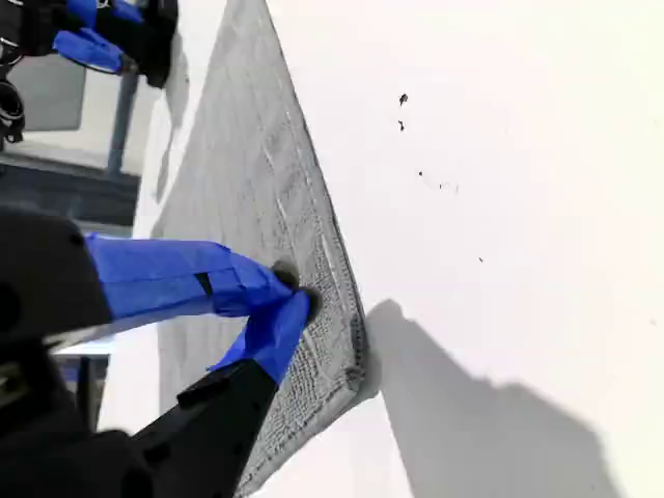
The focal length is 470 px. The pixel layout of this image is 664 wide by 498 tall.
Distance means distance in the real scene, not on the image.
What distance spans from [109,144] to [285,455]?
3.455 m

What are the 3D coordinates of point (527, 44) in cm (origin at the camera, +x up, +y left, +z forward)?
(5.1, -4.8, 11.8)

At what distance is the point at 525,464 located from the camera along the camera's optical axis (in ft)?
0.340

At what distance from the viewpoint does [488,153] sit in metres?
0.124

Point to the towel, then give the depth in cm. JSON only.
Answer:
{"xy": [250, 187], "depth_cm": 27.9}

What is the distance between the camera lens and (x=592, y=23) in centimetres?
10.4

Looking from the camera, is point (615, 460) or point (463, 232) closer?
point (615, 460)

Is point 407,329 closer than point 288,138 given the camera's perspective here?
Yes

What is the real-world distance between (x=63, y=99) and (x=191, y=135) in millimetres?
2363

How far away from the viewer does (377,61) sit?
17.5cm

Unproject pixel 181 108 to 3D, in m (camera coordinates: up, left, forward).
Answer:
(0.150, 0.166, 0.506)

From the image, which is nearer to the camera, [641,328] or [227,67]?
[641,328]

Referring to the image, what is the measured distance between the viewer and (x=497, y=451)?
0.361 ft

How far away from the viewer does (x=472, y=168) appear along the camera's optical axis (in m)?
0.128

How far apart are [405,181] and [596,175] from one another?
0.204 feet

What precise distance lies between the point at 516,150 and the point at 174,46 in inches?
23.18

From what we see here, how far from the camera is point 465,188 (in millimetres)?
129

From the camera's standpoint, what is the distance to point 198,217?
380 mm
